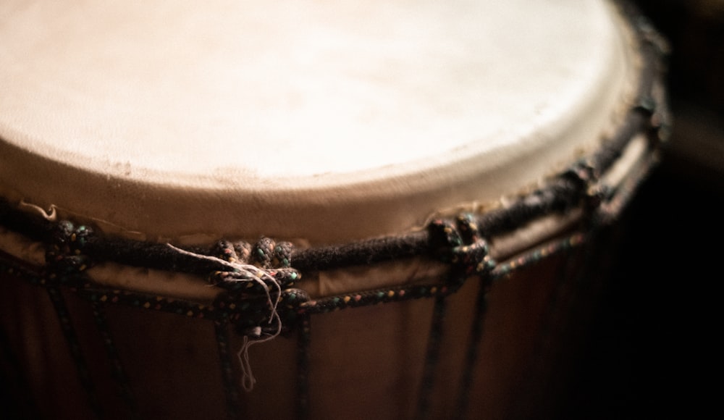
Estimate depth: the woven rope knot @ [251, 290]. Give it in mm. 392 mm
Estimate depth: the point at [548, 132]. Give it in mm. 450 mm
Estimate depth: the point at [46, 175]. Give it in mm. 409 mm
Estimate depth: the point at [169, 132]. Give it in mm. 422 mm
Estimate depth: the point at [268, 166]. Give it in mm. 409 mm
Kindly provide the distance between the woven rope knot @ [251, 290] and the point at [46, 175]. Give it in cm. 10.2 cm
